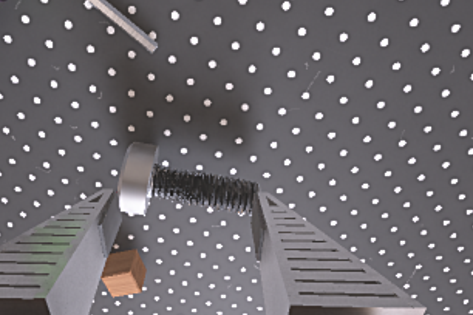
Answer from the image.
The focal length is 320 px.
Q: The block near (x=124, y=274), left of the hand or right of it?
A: left
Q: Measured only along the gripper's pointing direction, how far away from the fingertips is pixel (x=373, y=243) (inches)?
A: 1.9 in
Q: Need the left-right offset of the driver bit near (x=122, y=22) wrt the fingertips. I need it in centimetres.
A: left 3.0 cm
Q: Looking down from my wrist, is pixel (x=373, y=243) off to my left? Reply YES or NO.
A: NO
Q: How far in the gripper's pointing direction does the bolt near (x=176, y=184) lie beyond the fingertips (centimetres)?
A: 2.3 cm
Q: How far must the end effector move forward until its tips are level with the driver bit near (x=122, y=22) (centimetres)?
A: 4.2 cm
